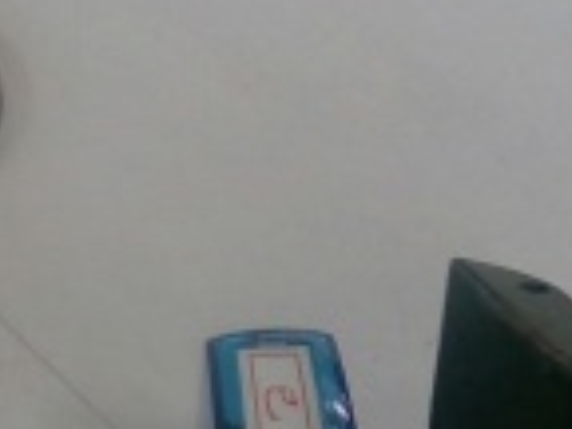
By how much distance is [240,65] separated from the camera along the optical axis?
0.754 feet

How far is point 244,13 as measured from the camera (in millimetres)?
241

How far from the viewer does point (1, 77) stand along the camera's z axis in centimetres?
22.2

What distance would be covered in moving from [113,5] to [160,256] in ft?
0.271

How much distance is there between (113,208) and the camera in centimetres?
20.2

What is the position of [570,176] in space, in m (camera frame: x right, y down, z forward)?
(0.065, -0.008, 0.217)

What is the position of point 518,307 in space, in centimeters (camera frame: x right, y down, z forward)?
(2.3, 1.0, 9.2)

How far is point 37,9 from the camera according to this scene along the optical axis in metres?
0.237

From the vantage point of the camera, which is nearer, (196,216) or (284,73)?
(196,216)

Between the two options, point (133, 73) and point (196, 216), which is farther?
point (133, 73)

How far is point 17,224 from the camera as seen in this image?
0.648ft

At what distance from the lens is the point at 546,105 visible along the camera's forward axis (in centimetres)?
22.9

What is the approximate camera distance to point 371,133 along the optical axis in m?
0.220

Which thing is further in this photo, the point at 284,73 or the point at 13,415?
the point at 284,73

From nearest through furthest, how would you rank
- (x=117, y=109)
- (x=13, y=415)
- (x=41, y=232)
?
(x=13, y=415), (x=41, y=232), (x=117, y=109)

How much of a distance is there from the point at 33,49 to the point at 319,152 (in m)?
0.082

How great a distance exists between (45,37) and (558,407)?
0.186 m

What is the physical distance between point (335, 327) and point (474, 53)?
0.293 ft

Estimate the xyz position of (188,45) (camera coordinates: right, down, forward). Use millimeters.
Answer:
(-27, -45, 233)

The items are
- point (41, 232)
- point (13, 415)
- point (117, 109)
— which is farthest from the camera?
point (117, 109)

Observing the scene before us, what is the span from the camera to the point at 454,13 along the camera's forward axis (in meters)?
0.245

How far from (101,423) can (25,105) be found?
0.089 m

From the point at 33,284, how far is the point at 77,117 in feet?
0.161
